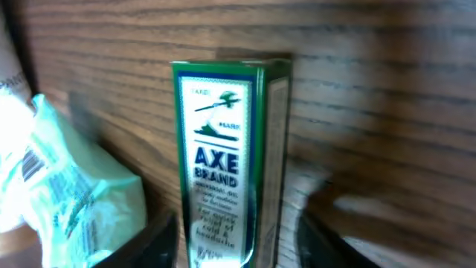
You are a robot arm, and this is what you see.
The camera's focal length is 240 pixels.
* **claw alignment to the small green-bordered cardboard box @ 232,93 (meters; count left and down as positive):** (0.00, -0.05)
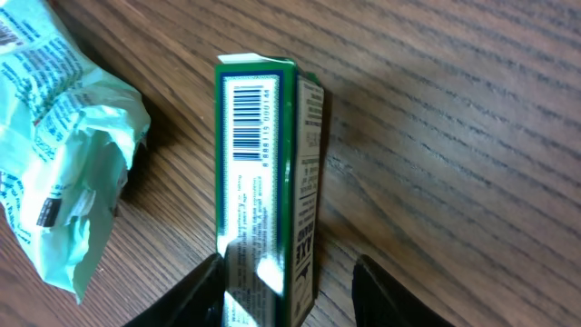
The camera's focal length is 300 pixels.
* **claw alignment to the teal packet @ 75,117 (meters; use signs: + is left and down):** (0.07, -0.05)
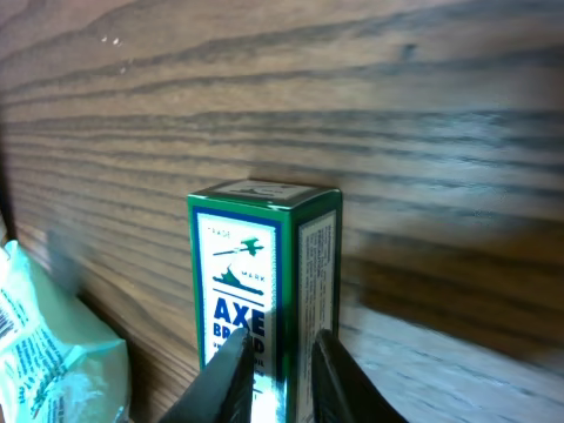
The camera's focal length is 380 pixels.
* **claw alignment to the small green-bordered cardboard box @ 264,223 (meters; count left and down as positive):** (0.00, -0.03)
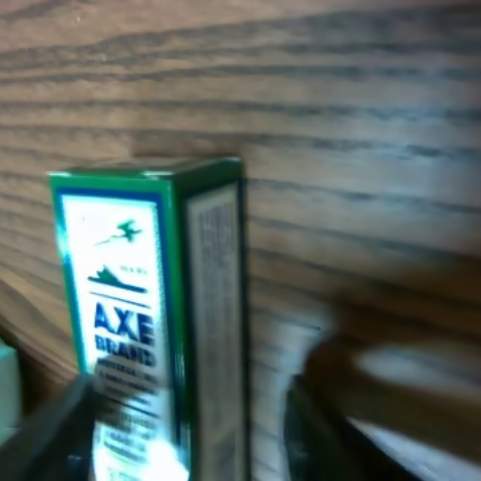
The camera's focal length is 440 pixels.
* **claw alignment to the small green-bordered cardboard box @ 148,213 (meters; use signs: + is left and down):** (0.01, -0.04)
